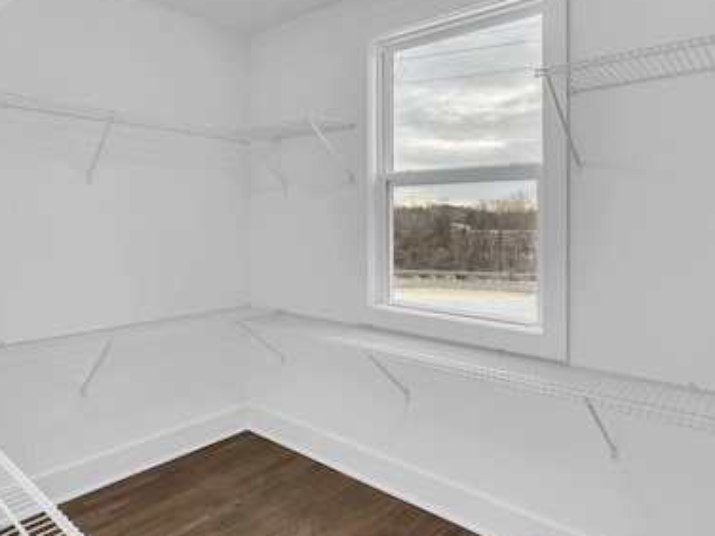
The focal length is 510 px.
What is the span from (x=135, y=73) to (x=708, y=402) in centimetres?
267

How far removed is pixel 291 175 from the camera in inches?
107

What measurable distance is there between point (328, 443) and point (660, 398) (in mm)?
1620

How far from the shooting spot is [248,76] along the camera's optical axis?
9.66 ft

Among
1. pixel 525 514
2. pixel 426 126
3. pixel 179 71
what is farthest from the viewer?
pixel 179 71

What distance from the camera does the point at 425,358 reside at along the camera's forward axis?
1.87 m

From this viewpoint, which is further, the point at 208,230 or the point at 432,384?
the point at 208,230

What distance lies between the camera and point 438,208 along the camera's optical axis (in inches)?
88.1

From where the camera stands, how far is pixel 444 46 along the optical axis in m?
2.16

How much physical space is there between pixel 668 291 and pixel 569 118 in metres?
0.65

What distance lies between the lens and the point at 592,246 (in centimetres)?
166

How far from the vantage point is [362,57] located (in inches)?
92.2

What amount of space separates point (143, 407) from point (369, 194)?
5.01 feet

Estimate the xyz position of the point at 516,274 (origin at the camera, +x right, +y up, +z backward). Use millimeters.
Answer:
(633, -23, -1984)

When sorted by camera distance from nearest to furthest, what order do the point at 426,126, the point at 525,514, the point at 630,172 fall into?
the point at 630,172 < the point at 525,514 < the point at 426,126

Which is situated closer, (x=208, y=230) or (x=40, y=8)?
(x=40, y=8)

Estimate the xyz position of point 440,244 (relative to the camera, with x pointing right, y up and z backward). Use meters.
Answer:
(0.37, 0.11, -2.25)

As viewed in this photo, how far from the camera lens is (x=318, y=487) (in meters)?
2.40

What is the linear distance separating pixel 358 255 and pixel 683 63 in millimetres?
1497

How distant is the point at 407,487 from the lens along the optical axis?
2.26 meters

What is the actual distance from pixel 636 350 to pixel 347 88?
66.4 inches

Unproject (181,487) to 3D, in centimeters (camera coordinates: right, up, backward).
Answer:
(-78, -98, -246)
